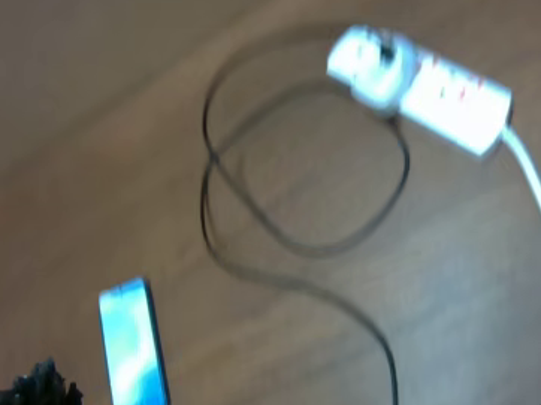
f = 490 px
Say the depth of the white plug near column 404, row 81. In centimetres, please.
48.5
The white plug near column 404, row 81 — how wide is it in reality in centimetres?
7.2
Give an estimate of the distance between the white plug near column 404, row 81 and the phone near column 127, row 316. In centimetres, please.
41.8
